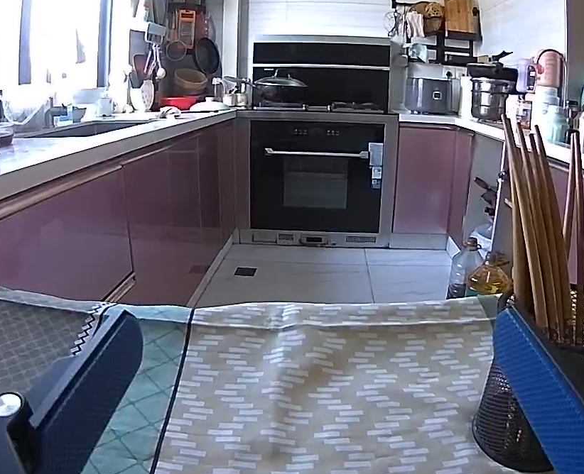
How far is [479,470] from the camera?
0.224 m

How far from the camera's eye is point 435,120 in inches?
88.84

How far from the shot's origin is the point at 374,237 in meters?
2.532

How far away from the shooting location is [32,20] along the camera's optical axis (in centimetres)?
141.4

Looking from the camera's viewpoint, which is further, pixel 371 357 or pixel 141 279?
pixel 141 279

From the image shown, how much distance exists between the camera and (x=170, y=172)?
1.476 meters

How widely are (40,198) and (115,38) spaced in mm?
1748

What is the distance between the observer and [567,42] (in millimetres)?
1461

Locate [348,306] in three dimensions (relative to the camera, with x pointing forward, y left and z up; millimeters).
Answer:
(394, -51, -64)

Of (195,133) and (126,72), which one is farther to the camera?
(126,72)

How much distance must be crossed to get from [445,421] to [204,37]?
113.13 inches

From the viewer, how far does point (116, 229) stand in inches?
42.20

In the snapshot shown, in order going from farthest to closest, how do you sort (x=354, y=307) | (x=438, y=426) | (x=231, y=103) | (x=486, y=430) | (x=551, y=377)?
1. (x=231, y=103)
2. (x=354, y=307)
3. (x=438, y=426)
4. (x=486, y=430)
5. (x=551, y=377)

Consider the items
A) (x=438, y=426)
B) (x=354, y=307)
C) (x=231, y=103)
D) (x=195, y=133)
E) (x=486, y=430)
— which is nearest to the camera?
(x=486, y=430)

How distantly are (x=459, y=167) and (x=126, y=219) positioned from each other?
1.815 m

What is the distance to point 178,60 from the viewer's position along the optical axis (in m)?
2.567

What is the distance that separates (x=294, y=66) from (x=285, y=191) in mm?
828

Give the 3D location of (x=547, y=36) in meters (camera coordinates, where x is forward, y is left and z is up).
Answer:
(1.622, -1.185, 0.905)

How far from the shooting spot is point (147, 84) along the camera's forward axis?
7.083 feet

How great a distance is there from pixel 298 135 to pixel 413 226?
0.854 meters

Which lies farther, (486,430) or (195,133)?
(195,133)

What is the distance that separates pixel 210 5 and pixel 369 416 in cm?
293.8

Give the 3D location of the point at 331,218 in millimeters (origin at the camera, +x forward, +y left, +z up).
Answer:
(2522, -227, 108)
